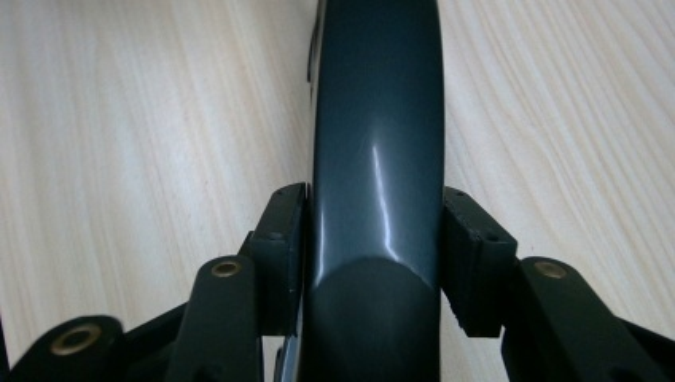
The camera is separated from point x=650, y=241 by 0.177m.
The distance from the camera to the stapler at x=374, y=159 comes out to 0.082m.
Along the camera's viewing axis, point x=193, y=206 is 0.165m out.
The range from the camera to point x=507, y=245 is 0.069m.
distance from point x=357, y=175 to the stapler at x=374, y=159 is roughly 0.006m
